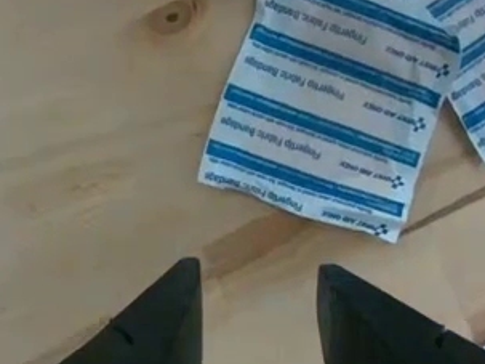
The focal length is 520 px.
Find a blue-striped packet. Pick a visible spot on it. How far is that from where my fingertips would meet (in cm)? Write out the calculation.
Where the fingertips would meet: pixel (266, 285), depth ≈ 11.0 cm
Blue-striped packet: pixel (327, 100), depth ≈ 15.0 cm
Ahead = object depth - fingertip depth = 15.0 - 11.0 = 4.0 cm
Right of the fingertips ≈ 2.1 cm
Down from the fingertips ≈ -4.6 cm
Distance = sqrt(ahead^2 + right^2 + down^2) = sqrt(4.0^2 + 2.1^2 + (-4.6)^2) = 6.4 cm
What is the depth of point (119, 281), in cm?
15.7
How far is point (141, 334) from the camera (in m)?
0.073
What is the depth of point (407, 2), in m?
0.144
